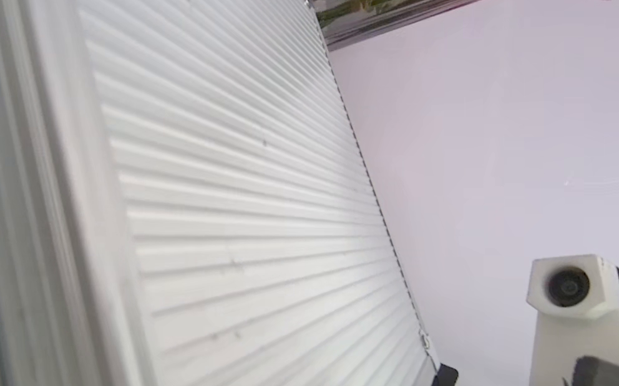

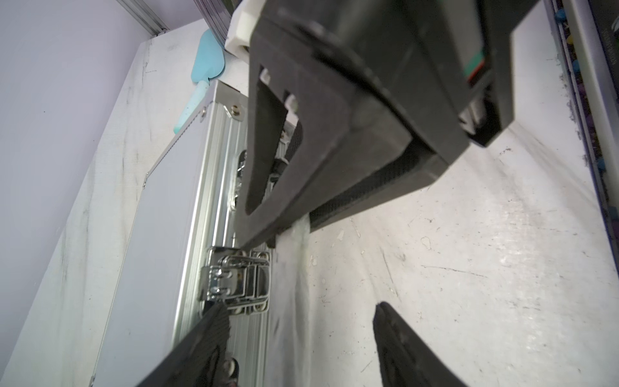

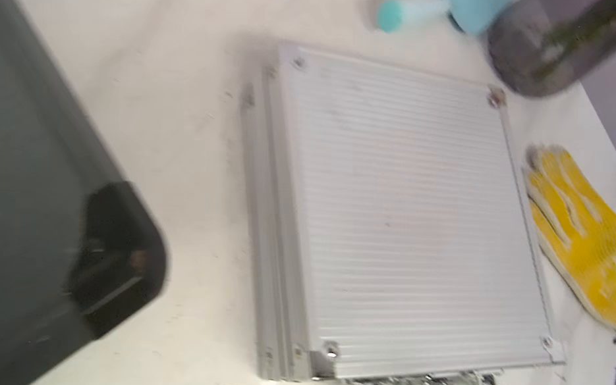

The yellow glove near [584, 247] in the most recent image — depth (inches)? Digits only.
19.6

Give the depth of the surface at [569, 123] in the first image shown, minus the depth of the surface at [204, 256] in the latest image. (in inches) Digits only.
9.6

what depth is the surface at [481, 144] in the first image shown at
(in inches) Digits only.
22.3

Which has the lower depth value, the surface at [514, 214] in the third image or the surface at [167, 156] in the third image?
surface at [167, 156] in the third image

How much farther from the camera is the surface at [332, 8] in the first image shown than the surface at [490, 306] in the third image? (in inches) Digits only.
2.0

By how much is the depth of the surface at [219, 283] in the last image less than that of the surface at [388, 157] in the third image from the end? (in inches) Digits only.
11.7

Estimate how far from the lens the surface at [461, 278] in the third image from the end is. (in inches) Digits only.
24.7

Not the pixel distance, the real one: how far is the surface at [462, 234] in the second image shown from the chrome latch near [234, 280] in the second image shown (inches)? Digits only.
6.9

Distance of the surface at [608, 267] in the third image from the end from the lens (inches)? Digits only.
11.5

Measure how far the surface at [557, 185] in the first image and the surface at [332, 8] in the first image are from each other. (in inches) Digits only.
13.3

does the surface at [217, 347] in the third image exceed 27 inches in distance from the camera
Nope

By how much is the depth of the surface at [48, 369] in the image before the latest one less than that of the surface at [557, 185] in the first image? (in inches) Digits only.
10.0

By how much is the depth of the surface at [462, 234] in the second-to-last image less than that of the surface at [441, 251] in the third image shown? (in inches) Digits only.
5.9

